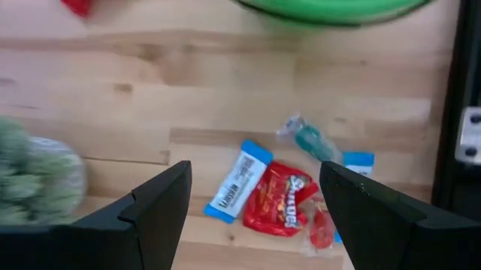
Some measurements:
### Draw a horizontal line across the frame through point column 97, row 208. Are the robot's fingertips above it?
yes

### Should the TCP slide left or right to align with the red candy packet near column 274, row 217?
right

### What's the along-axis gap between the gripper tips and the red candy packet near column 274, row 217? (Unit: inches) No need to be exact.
approximately 5 in

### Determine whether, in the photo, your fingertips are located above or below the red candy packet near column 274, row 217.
above

